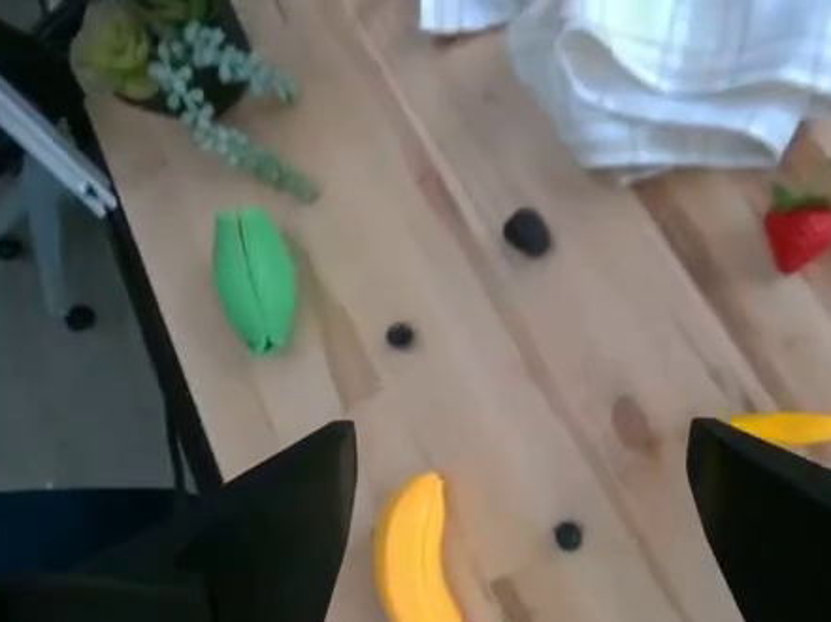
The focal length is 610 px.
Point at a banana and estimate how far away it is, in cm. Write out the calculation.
Pixel: (419, 564)
Edge pixels: (376, 578), (446, 564)
Size in the image = √((446 − 376)² + (578 − 564)²) = 71 px
Physical size ≈ 3.8 cm
Depth = focal length × physical size ÷ size in the image = 610 × 3.8 ÷ 71 = 32.6 cm
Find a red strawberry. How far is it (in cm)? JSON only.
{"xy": [799, 230], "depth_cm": 27.9}
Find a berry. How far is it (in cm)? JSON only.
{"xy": [568, 538], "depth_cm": 31.7}
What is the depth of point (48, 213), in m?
1.605
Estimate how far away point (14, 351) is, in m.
1.768
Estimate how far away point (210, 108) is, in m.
0.408
